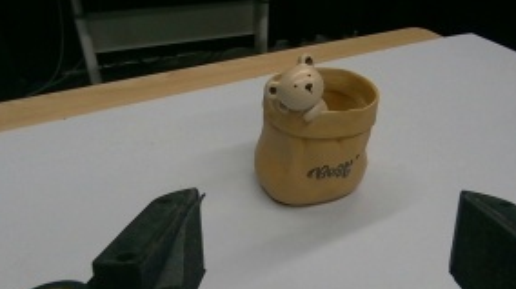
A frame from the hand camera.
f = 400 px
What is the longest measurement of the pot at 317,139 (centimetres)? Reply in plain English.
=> 10.5 centimeters or so.
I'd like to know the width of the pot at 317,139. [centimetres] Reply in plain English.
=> Just about 7.2 centimeters.
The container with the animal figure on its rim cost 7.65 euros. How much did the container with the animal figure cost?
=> 7.65 euros
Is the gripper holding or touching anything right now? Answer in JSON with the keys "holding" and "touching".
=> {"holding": null, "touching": null}
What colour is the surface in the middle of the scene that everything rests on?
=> The surface is white.
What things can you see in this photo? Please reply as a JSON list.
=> ["sack-shaped pot with a small bear figure", "white tabletop", "light wooden edge", "pale metal-like frame in the background", "dark gripper fingers"]
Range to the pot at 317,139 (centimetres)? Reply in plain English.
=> The depth is 25.4 centimeters.
